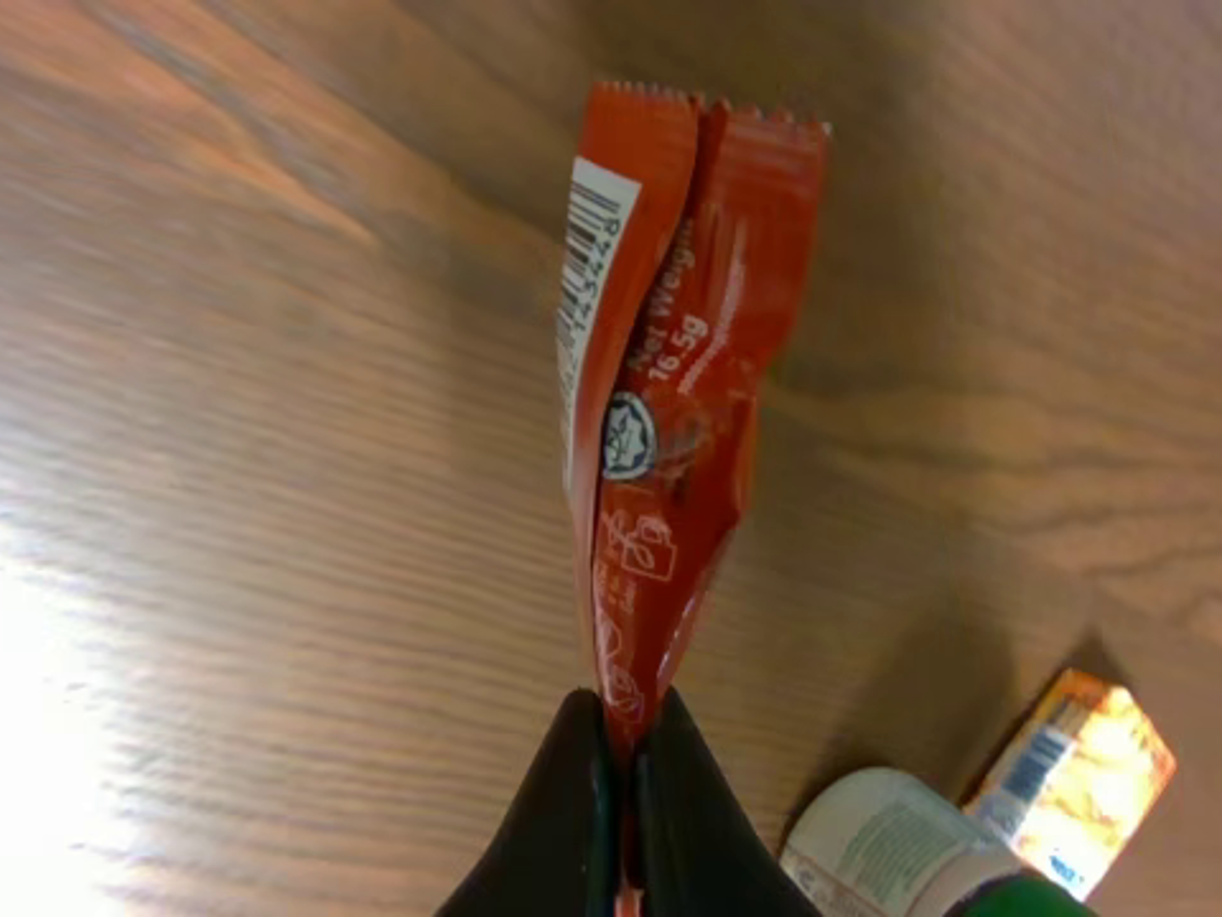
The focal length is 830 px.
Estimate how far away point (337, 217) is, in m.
0.180
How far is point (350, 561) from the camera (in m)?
0.196
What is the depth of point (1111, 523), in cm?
31.2
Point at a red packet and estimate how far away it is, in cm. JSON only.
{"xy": [673, 441], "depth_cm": 7.3}
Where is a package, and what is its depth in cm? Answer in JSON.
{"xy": [1067, 790], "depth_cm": 29.2}
